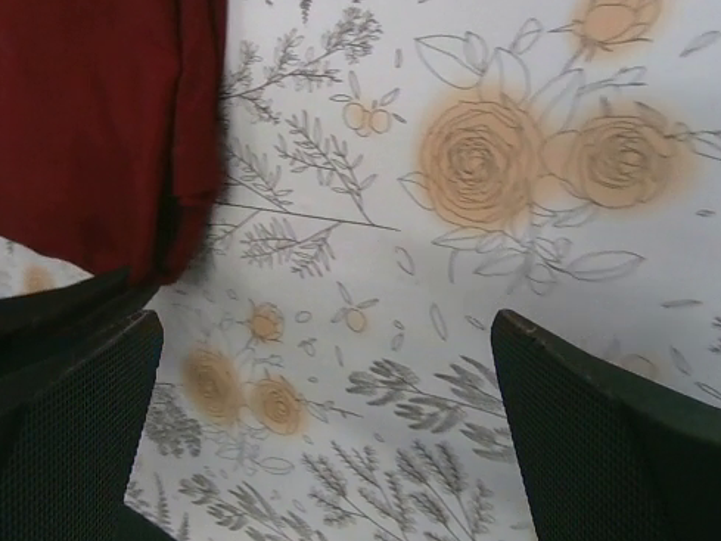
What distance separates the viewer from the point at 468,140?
0.610ft

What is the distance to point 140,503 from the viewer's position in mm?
339

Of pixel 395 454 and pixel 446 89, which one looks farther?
pixel 395 454

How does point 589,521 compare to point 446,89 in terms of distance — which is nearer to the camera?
point 589,521

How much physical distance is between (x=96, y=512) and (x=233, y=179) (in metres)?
0.16

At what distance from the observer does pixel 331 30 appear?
20.1cm

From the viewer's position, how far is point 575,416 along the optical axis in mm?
102

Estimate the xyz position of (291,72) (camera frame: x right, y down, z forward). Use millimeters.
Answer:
(-26, -74, 214)

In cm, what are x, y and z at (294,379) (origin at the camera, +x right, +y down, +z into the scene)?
(-2.9, 4.7, 25.0)

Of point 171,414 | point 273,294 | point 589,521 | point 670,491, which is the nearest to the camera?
point 670,491

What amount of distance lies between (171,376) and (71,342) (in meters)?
0.10

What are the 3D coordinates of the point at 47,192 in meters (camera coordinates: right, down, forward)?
(-0.150, -0.037, 0.267)

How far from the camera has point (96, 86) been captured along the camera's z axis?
0.24 m

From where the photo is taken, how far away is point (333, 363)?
237 millimetres

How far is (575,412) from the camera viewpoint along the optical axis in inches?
4.00

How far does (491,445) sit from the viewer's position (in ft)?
0.68

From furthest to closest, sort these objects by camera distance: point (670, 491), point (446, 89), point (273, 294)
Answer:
point (273, 294)
point (446, 89)
point (670, 491)

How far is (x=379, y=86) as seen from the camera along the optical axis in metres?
0.20

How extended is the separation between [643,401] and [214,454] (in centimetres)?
24.4

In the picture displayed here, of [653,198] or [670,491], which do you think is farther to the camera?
[653,198]

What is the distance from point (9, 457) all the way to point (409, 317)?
15.0 centimetres

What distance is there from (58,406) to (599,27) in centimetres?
16.0
